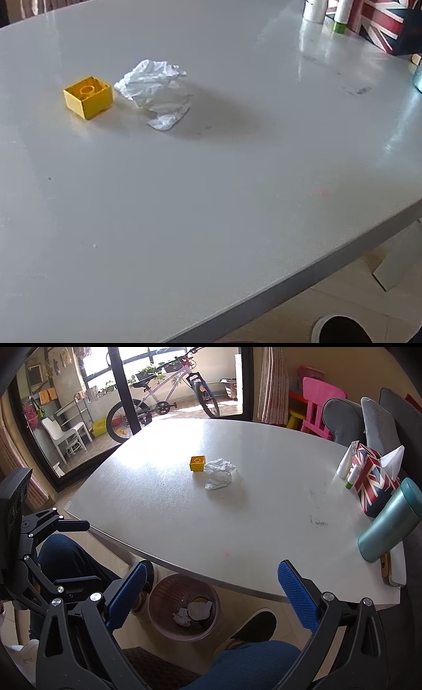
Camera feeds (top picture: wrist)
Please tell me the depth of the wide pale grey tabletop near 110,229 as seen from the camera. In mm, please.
~229 millimetres
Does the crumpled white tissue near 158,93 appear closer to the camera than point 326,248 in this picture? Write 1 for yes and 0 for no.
0
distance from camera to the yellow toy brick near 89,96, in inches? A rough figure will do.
~12 inches
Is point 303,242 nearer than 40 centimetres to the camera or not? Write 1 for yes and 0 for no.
1
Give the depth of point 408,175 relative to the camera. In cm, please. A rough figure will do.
~29 centimetres
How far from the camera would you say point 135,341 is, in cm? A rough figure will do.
~18 centimetres
